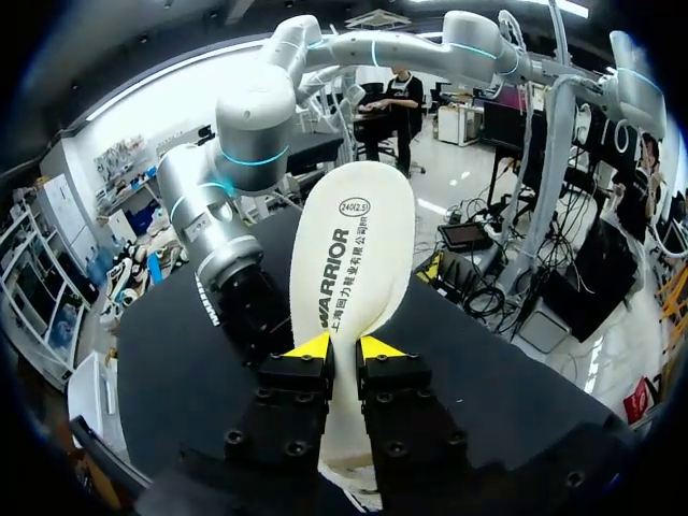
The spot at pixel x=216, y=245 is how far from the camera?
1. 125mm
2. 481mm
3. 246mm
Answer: 3
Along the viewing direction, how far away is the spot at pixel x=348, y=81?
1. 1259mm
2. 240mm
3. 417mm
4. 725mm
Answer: 1
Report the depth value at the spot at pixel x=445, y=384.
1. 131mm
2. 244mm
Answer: 2
